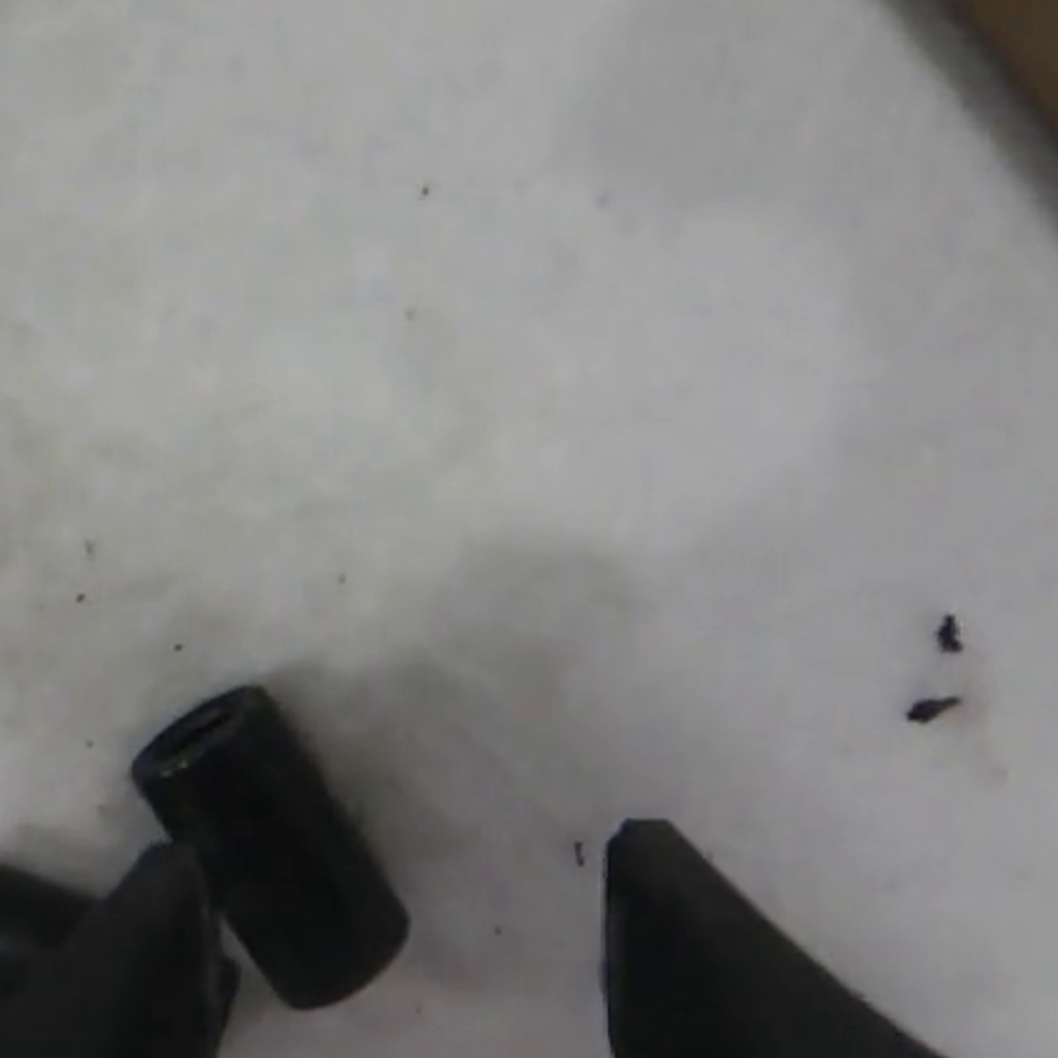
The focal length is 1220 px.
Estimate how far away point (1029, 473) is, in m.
0.15
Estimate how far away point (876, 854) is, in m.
0.16
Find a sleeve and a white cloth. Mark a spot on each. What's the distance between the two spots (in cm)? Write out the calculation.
Sleeve: at (273, 846), depth ≈ 13.5 cm
White cloth: at (346, 298), depth ≈ 13.6 cm
Difference in the image plane ≈ 6.1 cm
Depth difference = 13.6 - 13.5 = 0.1 cm
Straight-line distance = √(difference in the image plane² + depth difference²) = √(6.1² + 0.1²) = 6.1 cm
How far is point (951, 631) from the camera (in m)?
0.15
